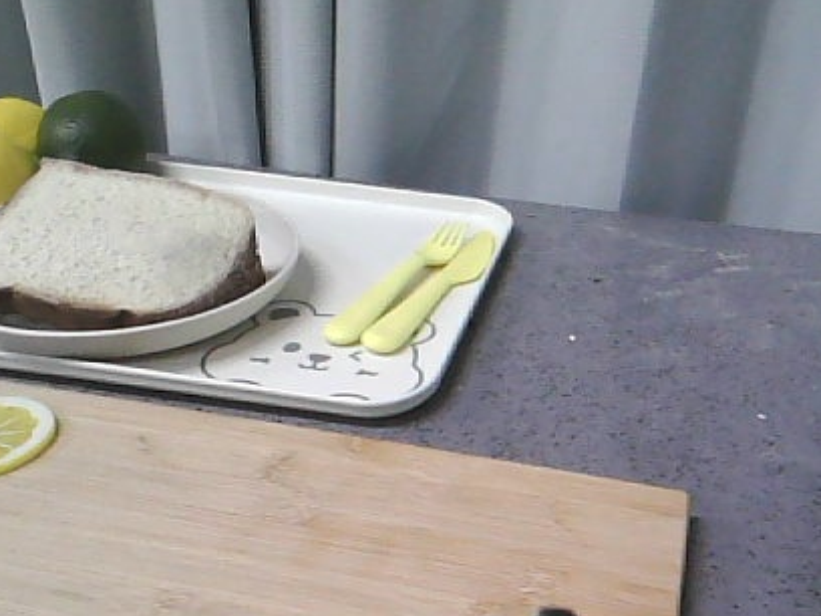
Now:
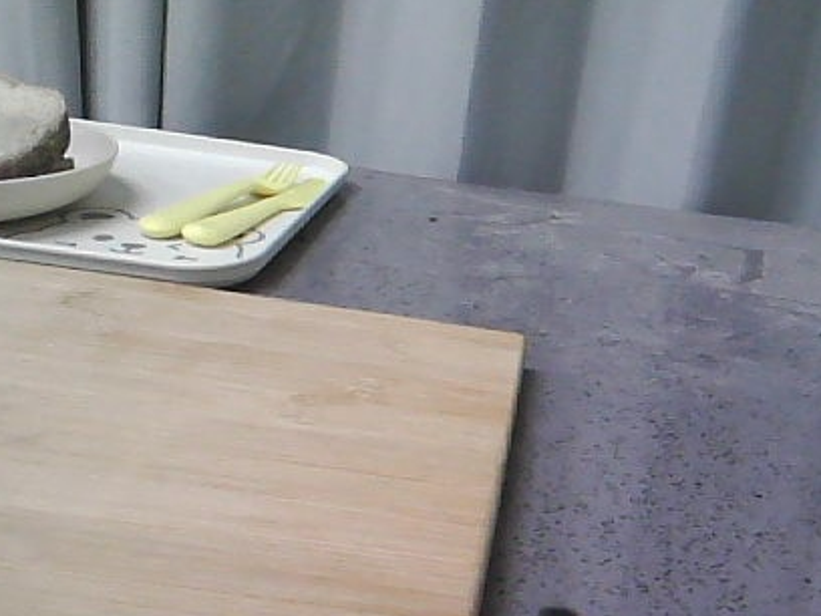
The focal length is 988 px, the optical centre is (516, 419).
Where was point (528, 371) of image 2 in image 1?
[692, 523]
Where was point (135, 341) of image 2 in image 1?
[331, 529]
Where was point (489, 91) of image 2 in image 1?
[655, 118]
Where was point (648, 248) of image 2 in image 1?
[819, 306]
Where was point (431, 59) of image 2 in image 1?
[595, 88]
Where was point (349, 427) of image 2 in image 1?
out of view
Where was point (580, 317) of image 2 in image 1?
[745, 429]
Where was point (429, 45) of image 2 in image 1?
[593, 74]
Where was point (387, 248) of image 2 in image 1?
[552, 332]
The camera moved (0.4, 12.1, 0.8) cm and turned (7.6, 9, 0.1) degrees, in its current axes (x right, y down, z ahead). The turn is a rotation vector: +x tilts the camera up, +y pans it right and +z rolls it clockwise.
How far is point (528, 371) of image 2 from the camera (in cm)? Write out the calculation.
Match in image 1: (692, 523)
Lens distortion: small
Corrected for the turn = (692, 523) rotated by (-7.6, -9, -0.1) degrees = (537, 656)
Parallax in y = 656 - 371 = 285 px
Pixels from centre = 656 - 419 = 237 px
Depth = (focal length · move down - pixels from centre · move ahead) / parallax = (988 · 12.1 - 237 · 0.8) / 285 = (11954.8 - 189.6) / 285 = 11765.2 / 285 = 41.3 cm
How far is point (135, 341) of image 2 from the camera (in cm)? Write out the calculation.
Match in image 1: (331, 529)
Lens distortion: small
Corrected for the turn = (331, 529) rotated by (-7.6, -9, -0.1) degrees = (157, 673)
Parallax in y = 673 - 341 = 332 px
Pixels from centre = 673 - 419 = 254 px
Depth = (focal length · move down - pixels from centre · move ahead) / parallax = (988 · 12.1 - 254 · 0.8) / 332 = (11954.8 - 203.2) / 332 = 11751.6 / 332 = 35.4 cm
